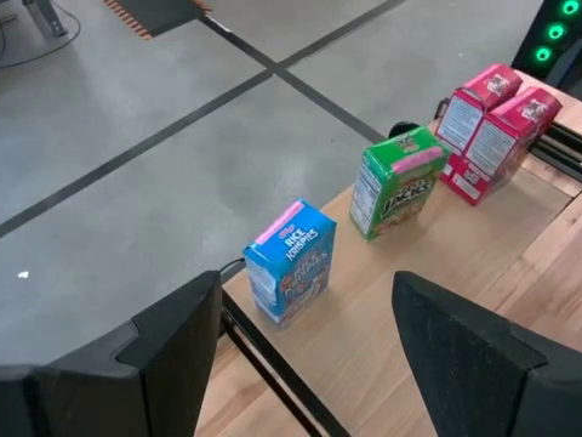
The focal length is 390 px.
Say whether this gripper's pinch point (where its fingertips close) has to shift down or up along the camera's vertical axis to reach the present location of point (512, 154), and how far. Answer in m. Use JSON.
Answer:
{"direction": "up", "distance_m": 0.087}

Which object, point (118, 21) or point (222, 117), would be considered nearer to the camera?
point (222, 117)

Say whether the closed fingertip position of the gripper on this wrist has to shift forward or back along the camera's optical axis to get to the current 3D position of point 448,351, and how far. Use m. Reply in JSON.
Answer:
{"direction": "back", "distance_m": 0.031}

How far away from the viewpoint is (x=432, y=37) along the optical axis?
2.475 meters

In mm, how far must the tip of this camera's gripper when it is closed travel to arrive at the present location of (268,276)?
206

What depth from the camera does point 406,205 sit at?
434 millimetres

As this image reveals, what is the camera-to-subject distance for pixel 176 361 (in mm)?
70

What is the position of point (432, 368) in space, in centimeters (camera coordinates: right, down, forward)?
(3.0, 3.2, 8.5)

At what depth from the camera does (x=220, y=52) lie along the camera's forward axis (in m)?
2.410

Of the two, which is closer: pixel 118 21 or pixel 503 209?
pixel 503 209

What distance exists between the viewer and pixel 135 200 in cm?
178.1

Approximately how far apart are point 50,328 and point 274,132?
132.0cm

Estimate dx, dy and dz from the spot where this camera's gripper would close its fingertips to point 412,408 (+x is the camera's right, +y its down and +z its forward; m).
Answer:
(0.107, 0.157, 0.257)

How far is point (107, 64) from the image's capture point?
2.358m

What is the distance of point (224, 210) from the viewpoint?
1.747 m

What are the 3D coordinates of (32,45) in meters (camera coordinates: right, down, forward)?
(-1.700, -1.134, 2.494)

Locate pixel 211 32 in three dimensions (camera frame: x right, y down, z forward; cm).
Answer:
(-52.0, -121.3, 253.8)

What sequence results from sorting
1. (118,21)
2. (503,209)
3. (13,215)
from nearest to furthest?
(503,209)
(13,215)
(118,21)

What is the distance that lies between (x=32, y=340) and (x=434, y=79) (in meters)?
2.326

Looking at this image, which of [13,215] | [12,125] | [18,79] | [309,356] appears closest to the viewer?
[309,356]

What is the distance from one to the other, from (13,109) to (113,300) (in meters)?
1.431

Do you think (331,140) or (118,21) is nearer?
(331,140)

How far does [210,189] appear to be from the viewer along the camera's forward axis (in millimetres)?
1814

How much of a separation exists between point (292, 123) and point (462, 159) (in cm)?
165.1

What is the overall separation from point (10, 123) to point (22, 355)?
4.456ft

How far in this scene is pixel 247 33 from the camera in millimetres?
2524

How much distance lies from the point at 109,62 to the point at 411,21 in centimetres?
194.3
